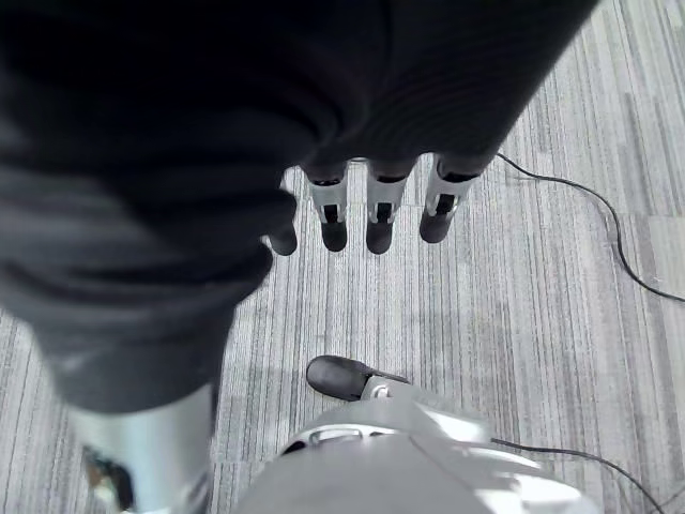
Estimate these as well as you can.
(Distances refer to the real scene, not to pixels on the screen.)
I want to know how far point 152,271 is from point 551,463.
695 millimeters

Point 278,300 from point 538,248, distance?
474 millimeters

I want to know how far point 355,108 is from point 30,375.
715 millimeters

